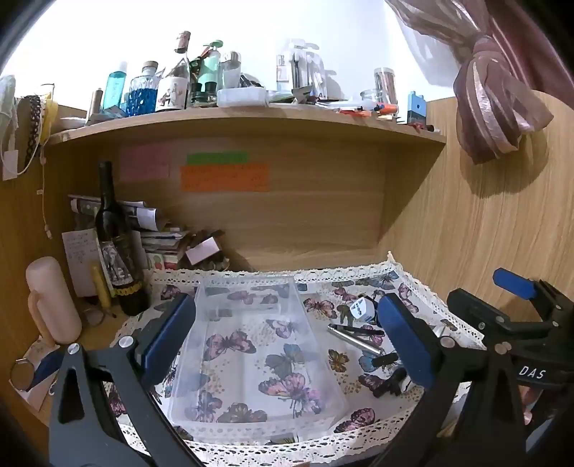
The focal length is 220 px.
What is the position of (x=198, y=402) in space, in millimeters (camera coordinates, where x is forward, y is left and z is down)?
(195, 109, 211)

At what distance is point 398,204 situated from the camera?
0.504 metres

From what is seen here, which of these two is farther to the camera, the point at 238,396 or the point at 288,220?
the point at 288,220

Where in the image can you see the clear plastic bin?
(251, 323)

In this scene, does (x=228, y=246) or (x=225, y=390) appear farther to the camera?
(x=228, y=246)

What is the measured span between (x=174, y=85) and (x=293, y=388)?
46.3cm

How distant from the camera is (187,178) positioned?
0.469 meters

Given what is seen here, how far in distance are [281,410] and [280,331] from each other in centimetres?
15.2

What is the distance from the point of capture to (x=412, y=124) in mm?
307

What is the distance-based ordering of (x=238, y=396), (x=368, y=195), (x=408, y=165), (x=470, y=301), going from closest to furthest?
(x=470, y=301), (x=238, y=396), (x=408, y=165), (x=368, y=195)

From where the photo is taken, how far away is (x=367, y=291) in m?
0.459

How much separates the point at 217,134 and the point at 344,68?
387mm

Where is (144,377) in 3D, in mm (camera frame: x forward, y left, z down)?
(47, 45, 46)

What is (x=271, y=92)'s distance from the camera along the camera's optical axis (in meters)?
0.400

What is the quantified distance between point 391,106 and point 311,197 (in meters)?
0.290

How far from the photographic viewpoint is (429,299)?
0.383 metres

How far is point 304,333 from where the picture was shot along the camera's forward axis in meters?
0.313

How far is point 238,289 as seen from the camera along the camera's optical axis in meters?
0.436
